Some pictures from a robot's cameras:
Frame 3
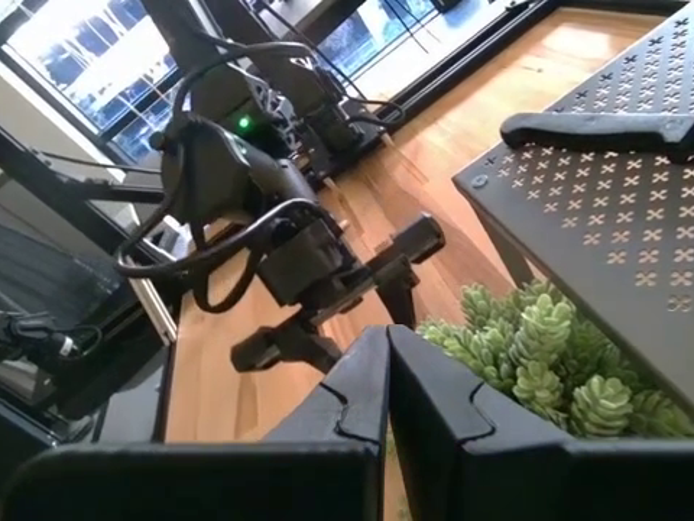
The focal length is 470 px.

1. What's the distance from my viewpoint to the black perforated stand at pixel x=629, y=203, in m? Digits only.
0.204
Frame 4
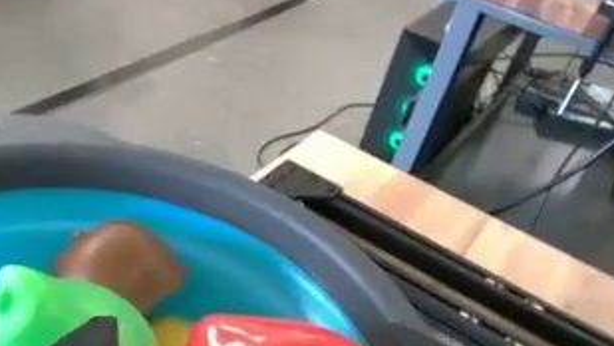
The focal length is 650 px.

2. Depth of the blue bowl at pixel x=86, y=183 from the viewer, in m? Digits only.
0.219
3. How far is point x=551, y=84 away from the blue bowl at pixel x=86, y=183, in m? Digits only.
2.555
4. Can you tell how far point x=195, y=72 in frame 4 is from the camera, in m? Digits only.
2.601
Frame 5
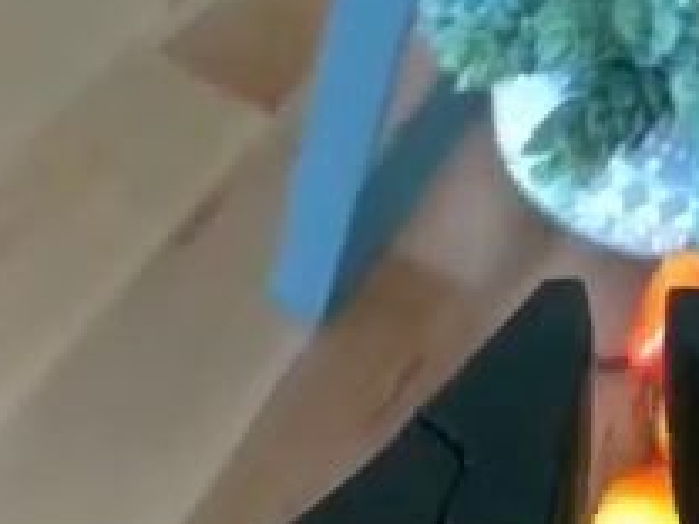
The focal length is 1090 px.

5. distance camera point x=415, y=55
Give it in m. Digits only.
0.336
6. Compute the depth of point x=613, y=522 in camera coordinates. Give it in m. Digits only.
0.241
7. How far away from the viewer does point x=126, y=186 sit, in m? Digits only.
0.291
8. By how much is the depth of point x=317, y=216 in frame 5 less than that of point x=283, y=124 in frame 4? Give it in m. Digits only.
2.177
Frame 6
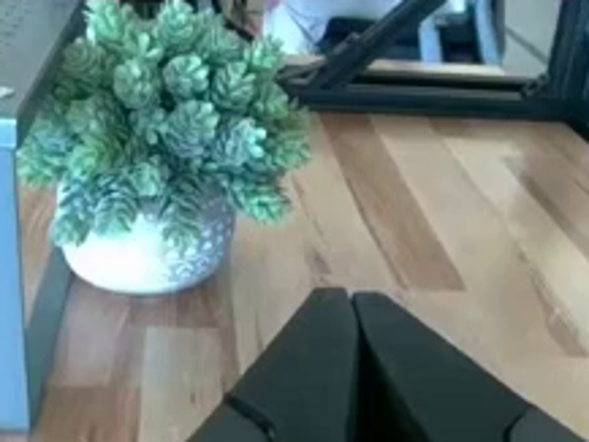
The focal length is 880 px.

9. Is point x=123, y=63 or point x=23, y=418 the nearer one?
point x=23, y=418
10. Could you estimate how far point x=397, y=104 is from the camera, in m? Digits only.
0.732
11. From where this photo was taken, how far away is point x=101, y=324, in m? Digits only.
0.404
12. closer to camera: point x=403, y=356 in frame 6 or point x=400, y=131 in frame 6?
point x=403, y=356 in frame 6
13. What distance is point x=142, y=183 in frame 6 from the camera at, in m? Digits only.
0.401
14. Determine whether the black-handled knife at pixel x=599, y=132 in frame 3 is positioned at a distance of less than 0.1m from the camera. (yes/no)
No
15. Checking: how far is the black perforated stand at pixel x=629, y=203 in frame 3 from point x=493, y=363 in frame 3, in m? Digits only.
0.093
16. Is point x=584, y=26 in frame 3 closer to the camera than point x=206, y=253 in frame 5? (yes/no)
No
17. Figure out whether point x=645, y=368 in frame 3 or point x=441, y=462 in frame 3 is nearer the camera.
point x=441, y=462 in frame 3
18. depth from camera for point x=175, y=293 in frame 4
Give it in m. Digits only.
0.210
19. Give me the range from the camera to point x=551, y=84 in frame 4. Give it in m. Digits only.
2.573
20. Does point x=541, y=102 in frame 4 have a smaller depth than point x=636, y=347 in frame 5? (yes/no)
No
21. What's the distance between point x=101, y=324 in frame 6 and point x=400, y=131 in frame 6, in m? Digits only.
0.335
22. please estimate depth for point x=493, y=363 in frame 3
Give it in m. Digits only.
0.194
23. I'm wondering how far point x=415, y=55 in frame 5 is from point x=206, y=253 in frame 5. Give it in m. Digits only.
0.098
